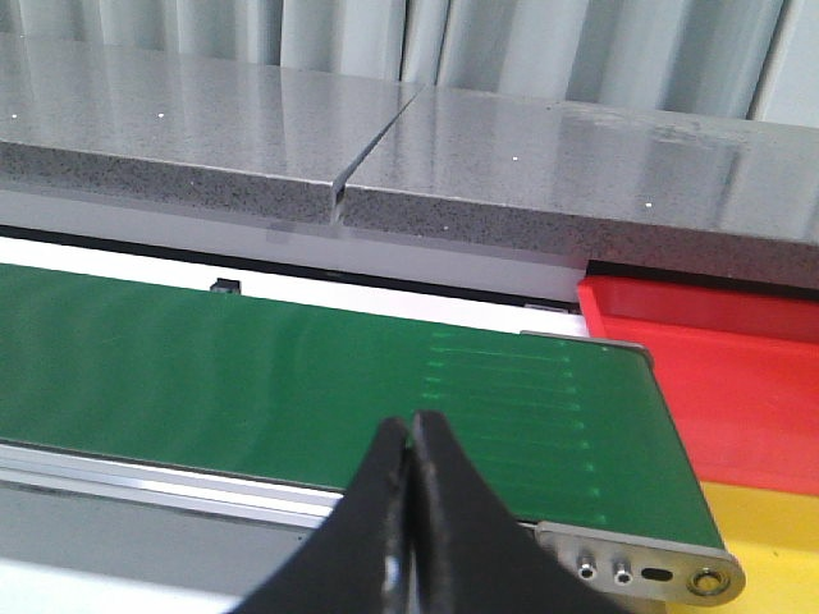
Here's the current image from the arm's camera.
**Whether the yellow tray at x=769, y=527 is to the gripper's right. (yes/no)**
yes

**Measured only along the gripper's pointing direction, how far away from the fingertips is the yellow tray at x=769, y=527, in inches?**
6.9 in along the approach axis.

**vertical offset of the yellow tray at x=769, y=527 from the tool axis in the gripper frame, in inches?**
Move 6.4 in down.

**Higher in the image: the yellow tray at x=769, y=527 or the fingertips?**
In the image, the fingertips appear higher than the yellow tray at x=769, y=527.

